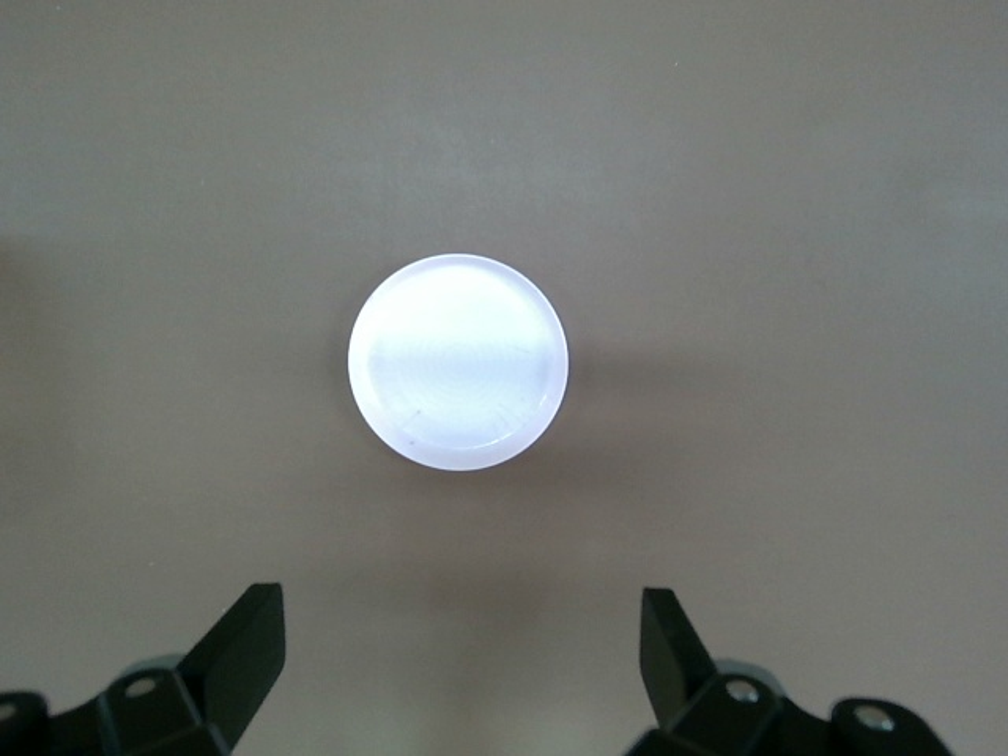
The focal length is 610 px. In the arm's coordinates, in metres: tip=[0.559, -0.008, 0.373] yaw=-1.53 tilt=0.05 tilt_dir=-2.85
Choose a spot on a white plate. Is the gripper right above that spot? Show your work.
White plate: at (457, 361)
Going straight down, the gripper lands at: (485, 376)
Offset right in the picture ≈ -0.023 m
Offset up in the picture ≈ 0.014 m
Picture right, in the arm's axes = (cos(yaw), sin(yaw)) = (cos(-1.53), sin(-1.53)) = (0.041, -0.999)
Picture up, in the arm's axes = (-sin(yaw), cos(yaw)) = (0.999, 0.041)
Move = offset right × picture right + offset up × picture up = -0.023 × (0.041, -0.999) + 0.014 × (0.999, 0.041) = (0.013, 0.024) m
New position = tip + move = (0.559, -0.008) + (0.013, 0.024) = (0.572, 0.016) m
Length of the move = √(0.013² + 0.024²) = 0.027 m
Lined up (within 0.02 m)? 0.027 ≥ 0.02, so no
